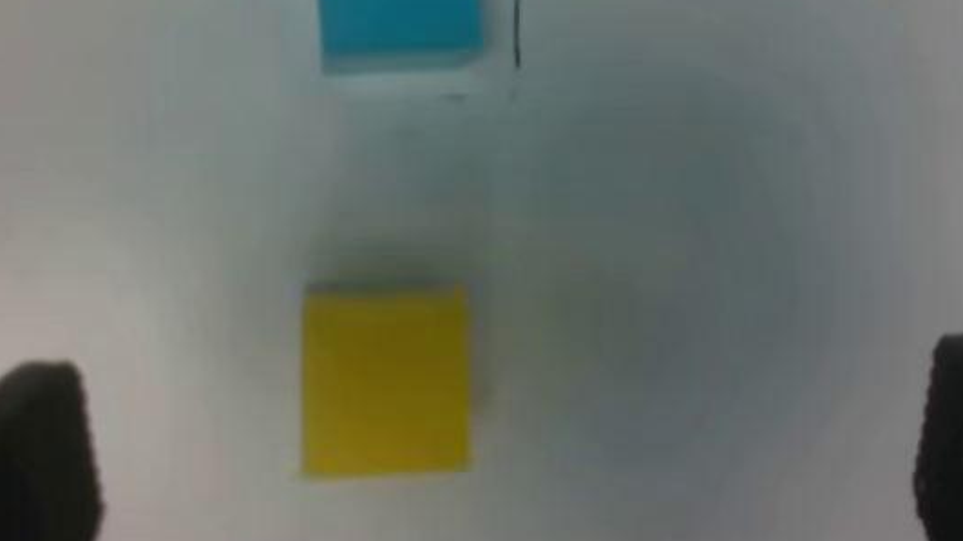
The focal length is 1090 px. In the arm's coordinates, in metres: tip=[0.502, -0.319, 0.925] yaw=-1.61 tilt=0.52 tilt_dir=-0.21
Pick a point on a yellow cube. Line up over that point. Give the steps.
Yellow cube: at (384, 355)
Going straight down, the gripper lands at: (413, 332)
Offset right in the image ~ -0.007 m
Offset up in the image ~ -0.005 m
Image right, in the arm's axes = (cos(yaw), sin(yaw)) = (cos(-1.61), sin(-1.61)) = (-0.039, -0.999)
Image up, in the arm's axes = (-sin(yaw), cos(yaw)) = (0.999, -0.039)
Move = offset right * image right + offset up * image up = -0.007 * (-0.039, -0.999) + (-0.005) * (0.999, -0.039) = (-0.005, 0.007) m
Target = tip + move = (0.502, -0.319) + (-0.005, 0.007) = (0.497, -0.312) m
Length of the move = sqrt((-0.005)**2 + 0.007**2) = 0.009 m
Already lined up (within 0.02 m)? 0.009 < 0.02, so yes
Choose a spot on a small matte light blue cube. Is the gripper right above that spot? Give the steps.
Small matte light blue cube: at (400, 2)
Going straight down, the gripper lands at: (413, 332)
Offset right in the image ~ -0.003 m
Offset up in the image ~ 0.080 m
Image right, in the arm's axes = (cos(yaw), sin(yaw)) = (cos(-1.61), sin(-1.61)) = (-0.039, -0.999)
Image up, in the arm's axes = (-sin(yaw), cos(yaw)) = (0.999, -0.039)
Move = offset right * image right + offset up * image up = -0.003 * (-0.039, -0.999) + 0.080 * (0.999, -0.039) = (0.080, 0.000) m
Target = tip + move = (0.502, -0.319) + (0.080, 0.000) = (0.582, -0.319) m
Length of the move = sqrt(0.080**2 + 0.000**2) = 0.080 m
Lined up (within 0.02 m)? 0.080 >= 0.02, so no
